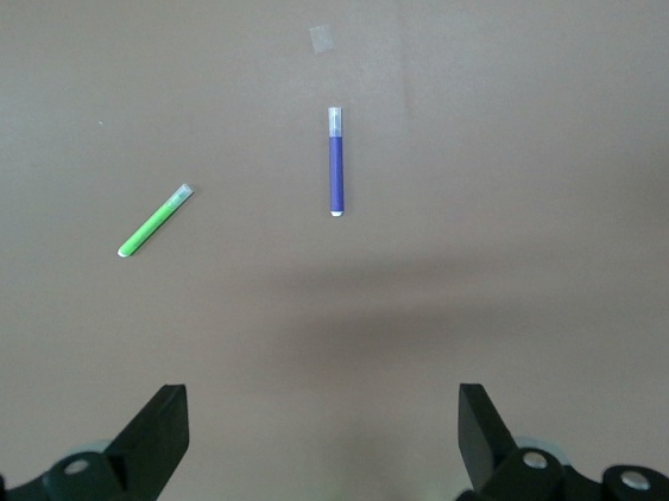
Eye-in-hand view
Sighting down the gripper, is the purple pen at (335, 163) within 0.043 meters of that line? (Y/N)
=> N
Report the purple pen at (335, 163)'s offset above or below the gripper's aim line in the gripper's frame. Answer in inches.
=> 3.8 up
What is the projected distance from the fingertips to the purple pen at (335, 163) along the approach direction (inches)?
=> 16.1
